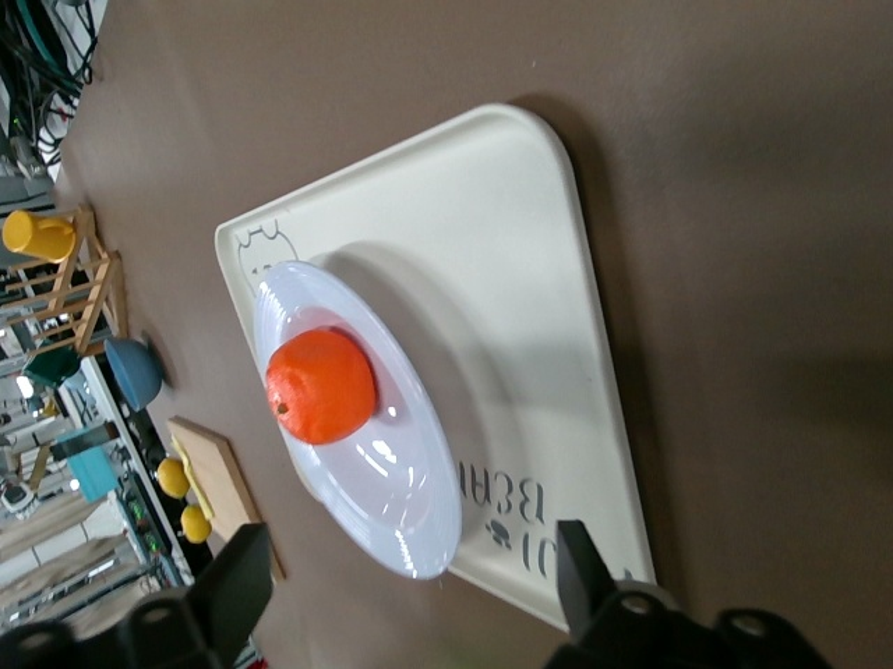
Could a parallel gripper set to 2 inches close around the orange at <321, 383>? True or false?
false
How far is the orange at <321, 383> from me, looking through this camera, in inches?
roughly 13.0 inches
